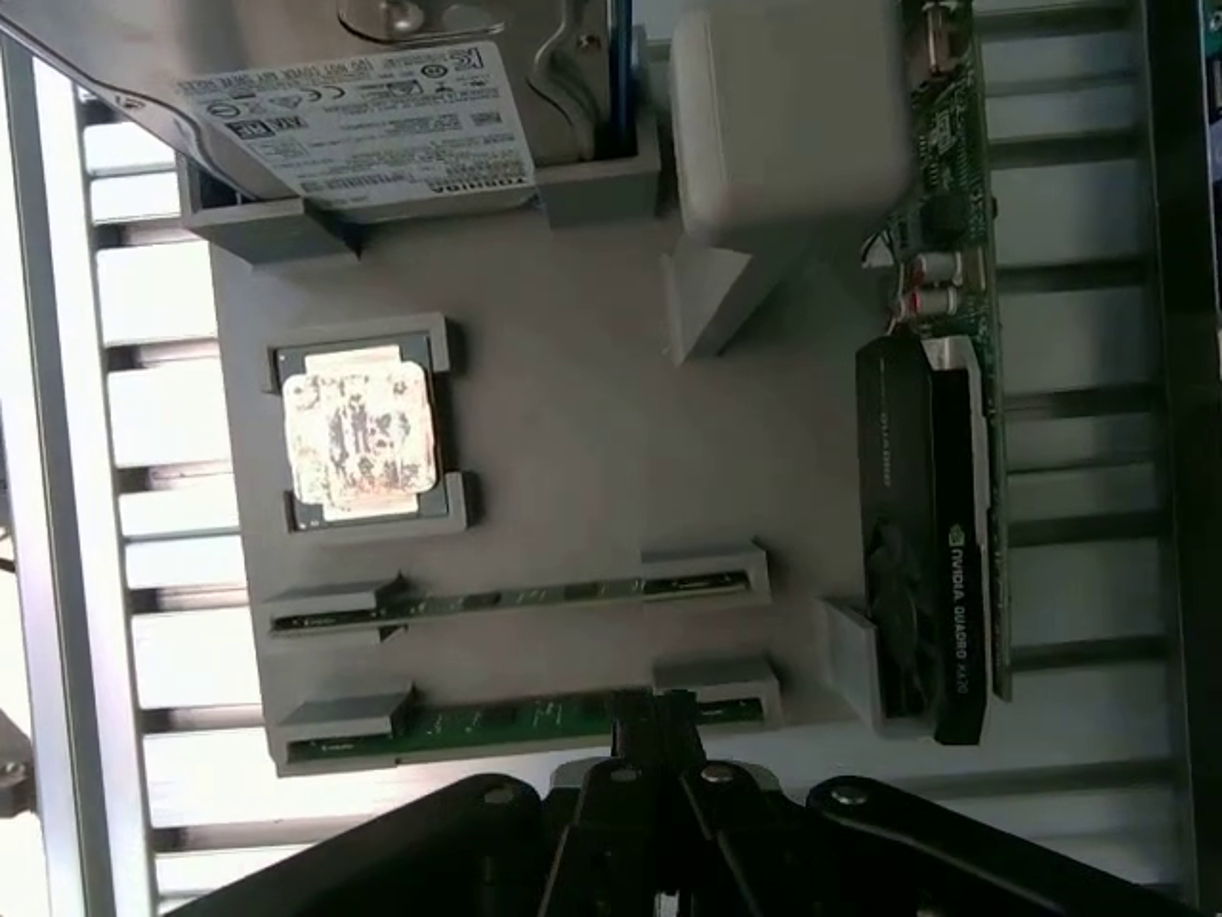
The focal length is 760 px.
Edge to edge, the processor chip spans 0.043 m.
